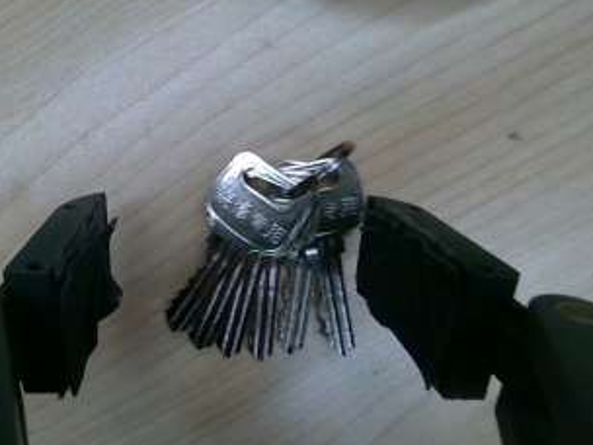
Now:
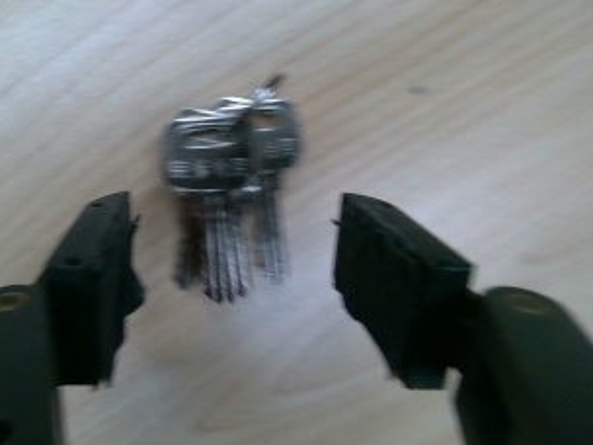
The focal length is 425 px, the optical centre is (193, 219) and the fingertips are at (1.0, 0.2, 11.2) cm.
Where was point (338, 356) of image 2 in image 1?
[431, 434]
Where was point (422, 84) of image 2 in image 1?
[521, 129]
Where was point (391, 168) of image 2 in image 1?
[487, 220]
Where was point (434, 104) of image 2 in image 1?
[536, 150]
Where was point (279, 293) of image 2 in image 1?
[347, 364]
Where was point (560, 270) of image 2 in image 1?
out of view
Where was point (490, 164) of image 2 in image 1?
out of view
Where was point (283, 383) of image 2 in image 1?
out of view
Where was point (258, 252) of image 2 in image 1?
[322, 319]
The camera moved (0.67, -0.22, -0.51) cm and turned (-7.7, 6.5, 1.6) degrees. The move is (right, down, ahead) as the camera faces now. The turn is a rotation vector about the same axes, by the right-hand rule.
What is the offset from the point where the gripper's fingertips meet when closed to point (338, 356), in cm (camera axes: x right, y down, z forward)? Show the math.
Match in image 1: (431, 434)
Lens distortion: small
Corrected for the turn = (431, 434) rotated by (7.7, -6.5, -1.6) degrees = (365, 352)
Disparity in x = 365 - 338 = 27 px
Pixels from centre = 365 - 193 = 172 px
Depth = (focal length × move right - pixels from centre × move ahead) / disparity = (425 × 0.67 - 172 × (-0.51)) / 27 = (284.75 - (-87.72)) / 27 = 372.47 / 27 = 13.8 cm
Right of the camera = (x - centre x) × depth / focal length = (338 - 193) × 13.8 / 425 = 4.7 cm
Down from the camera = (y - centre y) × depth / focal length = (356 - 219) × 13.8 / 425 = 4.4 cm
From the fingertips = (right, down, depth) - fingertips = (4.7, 4.4, 13.8) - (1.0, 0.2, 11.2) = (3.7, 4.2, 2.6) cm
Would the fingertips close on that exact spot? no
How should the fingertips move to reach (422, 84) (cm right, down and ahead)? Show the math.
Match in image 1: (521, 129)
Lens distortion: small
Corrected for the turn = (521, 129) rotated by (7.7, -6.5, -1.6) degrees = (457, 68)
Disparity in x = 457 - 422 = 35 px
Pixels from centre = 457 - 193 = 264 px
Depth = (focal length × move right - pixels from centre × move ahead) / disparity = (425 × 0.67 - 264 × (-0.51)) / 35 = (284.75 - (-134.64)) / 35 = 419.39 / 35 = 12.0 cm
Right of the camera = (x - centre x) × depth / focal length = (422 - 193) × 12.0 / 425 = 6.5 cm
Down from the camera = (y - centre y) × depth / focal length = (84 - 219) × 12.0 / 425 = -3.8 cm
From the fingertips = (right, down, depth) - fingertips = (6.5, -3.8, 12.0) - (1.0, 0.2, 11.2) = (5.5, -4.0, 0.8) cm
Would the fingertips close on that exact spot? no
